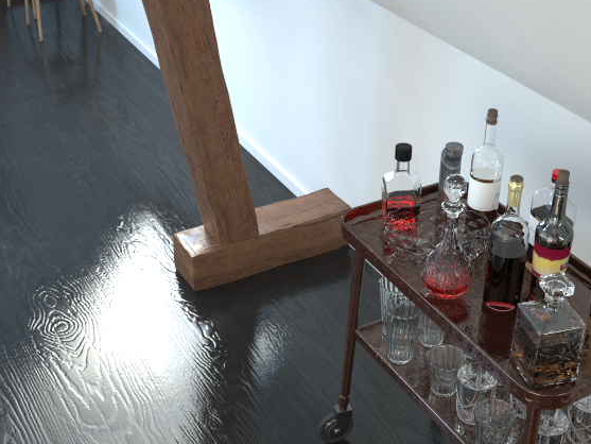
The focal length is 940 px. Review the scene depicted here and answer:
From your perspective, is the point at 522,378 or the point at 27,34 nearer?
the point at 522,378

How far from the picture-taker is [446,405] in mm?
2169

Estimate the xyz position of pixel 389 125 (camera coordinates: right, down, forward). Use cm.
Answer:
(30, -31, 301)

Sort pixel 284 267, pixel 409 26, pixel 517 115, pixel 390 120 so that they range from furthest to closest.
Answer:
pixel 284 267 > pixel 390 120 > pixel 409 26 > pixel 517 115

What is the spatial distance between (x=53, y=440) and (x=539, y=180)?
1.51 meters

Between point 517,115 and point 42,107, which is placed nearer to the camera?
point 517,115

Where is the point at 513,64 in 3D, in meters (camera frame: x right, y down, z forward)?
(0.53, -0.39, 2.27)

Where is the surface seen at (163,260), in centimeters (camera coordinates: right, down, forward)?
(-47, 14, 340)

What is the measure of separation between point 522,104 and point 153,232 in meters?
1.65

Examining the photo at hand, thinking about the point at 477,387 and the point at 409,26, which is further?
the point at 409,26

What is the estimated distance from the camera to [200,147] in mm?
2986

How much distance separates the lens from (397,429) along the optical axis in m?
2.66

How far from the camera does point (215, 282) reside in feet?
10.7

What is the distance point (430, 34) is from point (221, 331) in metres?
1.15

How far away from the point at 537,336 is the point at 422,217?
1.82 ft

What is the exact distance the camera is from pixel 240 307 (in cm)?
316

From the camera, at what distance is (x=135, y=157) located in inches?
160

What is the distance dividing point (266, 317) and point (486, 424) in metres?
1.18

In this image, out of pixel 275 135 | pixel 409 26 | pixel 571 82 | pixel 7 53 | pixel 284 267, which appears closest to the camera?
pixel 571 82

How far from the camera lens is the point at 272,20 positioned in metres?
3.57

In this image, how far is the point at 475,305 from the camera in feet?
6.52

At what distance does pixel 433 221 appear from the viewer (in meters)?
2.19

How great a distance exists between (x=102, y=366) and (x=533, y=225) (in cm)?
149
